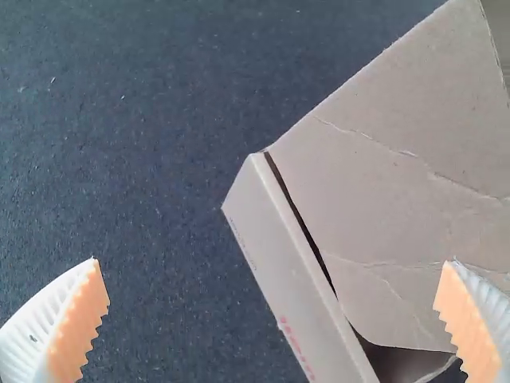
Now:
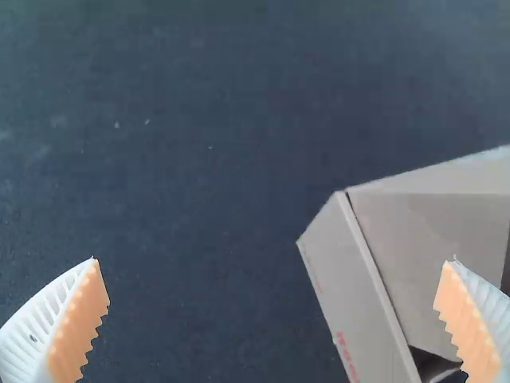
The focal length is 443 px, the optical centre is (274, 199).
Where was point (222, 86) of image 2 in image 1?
[142, 26]
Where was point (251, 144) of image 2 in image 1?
[175, 90]
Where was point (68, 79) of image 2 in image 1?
out of view
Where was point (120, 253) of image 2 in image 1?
[30, 242]
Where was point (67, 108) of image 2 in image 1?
out of view
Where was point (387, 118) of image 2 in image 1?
[347, 45]
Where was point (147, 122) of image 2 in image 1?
[55, 81]
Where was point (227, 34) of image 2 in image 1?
out of view
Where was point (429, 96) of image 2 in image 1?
[397, 19]
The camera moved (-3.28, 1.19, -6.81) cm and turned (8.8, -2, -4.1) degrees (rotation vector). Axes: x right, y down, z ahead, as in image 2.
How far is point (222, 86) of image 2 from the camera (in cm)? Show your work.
In image 1: (142, 26)
Lens distortion: too large to triangulate
Estimated depth ~ 37.0 cm
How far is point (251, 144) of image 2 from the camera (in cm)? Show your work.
In image 1: (175, 90)
Lens distortion: too large to triangulate
Estimated depth ~ 35.4 cm
